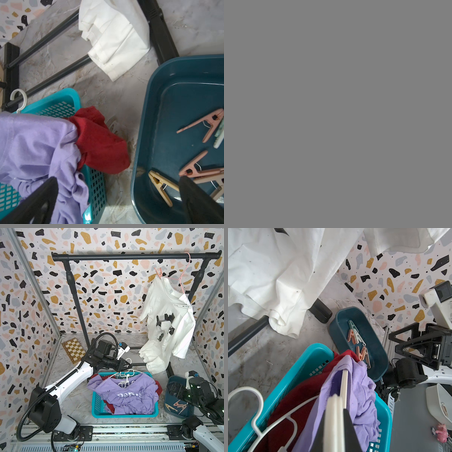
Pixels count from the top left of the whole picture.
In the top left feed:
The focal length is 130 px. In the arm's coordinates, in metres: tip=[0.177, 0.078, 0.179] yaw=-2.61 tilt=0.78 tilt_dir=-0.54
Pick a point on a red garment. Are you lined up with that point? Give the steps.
Red garment: at (101, 141)
Where the gripper would land if it went straight down: (156, 156)
Error right in the picture ~ -0.060 m
Error up in the picture ~ 0.026 m
Picture right, in the arm's axes = (cos(yaw), sin(yaw)) = (cos(-2.61), sin(-2.61)) = (-0.862, -0.507)
Picture up, in the arm's axes = (-sin(yaw), cos(yaw)) = (0.507, -0.862)
Move = error right * picture right + error up * picture up = -0.060 * (-0.862, -0.507) + 0.026 * (0.507, -0.862) = (0.065, 0.008) m
Target = tip + move = (0.177, 0.078) + (0.065, 0.008) = (0.242, 0.086) m
Length of the move = sqrt(0.065**2 + 0.008**2) = 0.065 m
Lined up (within 0.02 m)? 0.065 >= 0.02, so no
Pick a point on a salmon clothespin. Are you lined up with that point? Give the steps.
Salmon clothespin: at (192, 163)
Where the gripper would land if it went straight down: (156, 156)
Error right in the picture ~ 0.059 m
Error up in the picture ~ -0.006 m
Picture right, in the arm's axes = (cos(yaw), sin(yaw)) = (cos(-2.61), sin(-2.61)) = (-0.862, -0.507)
Picture up, in the arm's axes = (-sin(yaw), cos(yaw)) = (0.507, -0.862)
Move = error right * picture right + error up * picture up = 0.059 * (-0.862, -0.507) + (-0.006) * (0.507, -0.862) = (-0.054, -0.025) m
Target = tip + move = (0.177, 0.078) + (-0.054, -0.025) = (0.123, 0.053) m
Length of the move = sqrt((-0.054)**2 + (-0.025)**2) = 0.060 m
Lined up (within 0.02 m)? 0.060 >= 0.02, so no
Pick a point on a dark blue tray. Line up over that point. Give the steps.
Dark blue tray: at (194, 65)
Where the gripper would land if it went straight down: (156, 156)
Error right in the picture ~ 0.073 m
Error up in the picture ~ 0.137 m
Picture right, in the arm's axes = (cos(yaw), sin(yaw)) = (cos(-2.61), sin(-2.61)) = (-0.862, -0.507)
Picture up, in the arm's axes = (-sin(yaw), cos(yaw)) = (0.507, -0.862)
Move = error right * picture right + error up * picture up = 0.073 * (-0.862, -0.507) + 0.137 * (0.507, -0.862) = (0.007, -0.155) m
Target = tip + move = (0.177, 0.078) + (0.007, -0.155) = (0.184, -0.077) m
Length of the move = sqrt(0.007**2 + (-0.155)**2) = 0.155 m
Lined up before the move (within 0.02 m)? 0.155 >= 0.02, so no
